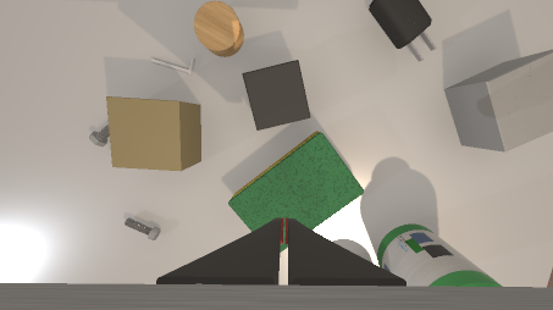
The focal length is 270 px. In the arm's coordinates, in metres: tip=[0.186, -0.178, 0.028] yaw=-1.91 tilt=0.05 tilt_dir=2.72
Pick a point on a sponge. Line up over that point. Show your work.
Sponge: at (298, 188)
Spot straight below the gripper: (285, 187)
Offset right in the image ≈ 0.011 m
Offset up in the image ≈ 0.000 m
Image right, in the arm's axes = (cos(yaw), sin(yaw)) = (cos(-1.91), sin(-1.91)) = (-0.333, -0.943)
Image up, in the arm's axes = (-sin(yaw), cos(yaw)) = (0.943, -0.333)
Move = offset right · image right + offset up · image up = 0.011 · (-0.333, -0.943) + 0.000 · (0.943, -0.333) = (-0.004, -0.010) m
Goal = tip + move = (0.186, -0.178) + (-0.004, -0.010) = (0.182, -0.188) m
Distance to move = √((-0.004)² + (-0.010)²) = 0.011 m
Lined up already (within 0.02 m)? 0.011 < 0.02, so yes
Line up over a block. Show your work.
Block: at (276, 95)
Spot straight below the gripper: (285, 187)
Offset right in the image ≈ -0.009 m
Offset up in the image ≈ 0.073 m
Image right, in the arm's axes = (cos(yaw), sin(yaw)) = (cos(-1.91), sin(-1.91)) = (-0.333, -0.943)
Image up, in the arm's axes = (-sin(yaw), cos(yaw)) = (0.943, -0.333)
Move = offset right · image right + offset up · image up = -0.009 · (-0.333, -0.943) + 0.073 · (0.943, -0.333) = (0.072, -0.016) m
Goal = tip + move = (0.186, -0.178) + (0.072, -0.016) = (0.258, -0.194) m
Distance to move = √(0.072² + (-0.016)²) = 0.074 m
Lined up already (within 0.02 m)? 0.074 ≥ 0.02, so no
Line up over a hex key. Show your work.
Hex key: at (176, 66)
Spot straight below the gripper: (285, 187)
Offset right in the image ≈ -0.095 m
Offset up in the image ≈ 0.098 m
Image right, in the arm's axes = (cos(yaw), sin(yaw)) = (cos(-1.91), sin(-1.91)) = (-0.333, -0.943)
Image up, in the arm's axes = (-sin(yaw), cos(yaw)) = (0.943, -0.333)
Move = offset right · image right + offset up · image up = -0.095 · (-0.333, -0.943) + 0.098 · (0.943, -0.333) = (0.124, 0.057) m
Goal = tip + move = (0.186, -0.178) + (0.124, 0.057) = (0.310, -0.121) m
Distance to move = √(0.124² + 0.057²) = 0.136 m
Lined up already (within 0.02 m)? 0.136 ≥ 0.02, so no
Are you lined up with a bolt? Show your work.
Bolt: at (143, 228)
Spot straight below the gripper: (285, 187)
Offset right in the image ≈ -0.134 m
Offset up in the image ≈ -0.047 m
Image right, in the arm's axes = (cos(yaw), sin(yaw)) = (cos(-1.91), sin(-1.91)) = (-0.333, -0.943)
Image up, in the arm's axes = (-sin(yaw), cos(yaw)) = (0.943, -0.333)
Move = offset right · image right + offset up · image up = -0.134 · (-0.333, -0.943) + (-0.047) · (0.943, -0.333) = (0.000, 0.142) m
Goal = tip + move = (0.186, -0.178) + (0.000, 0.142) = (0.186, -0.036) m
Distance to move = √(0.000² + 0.142²) = 0.142 m
Lined up (within 0.02 m)? 0.142 ≥ 0.02, so no
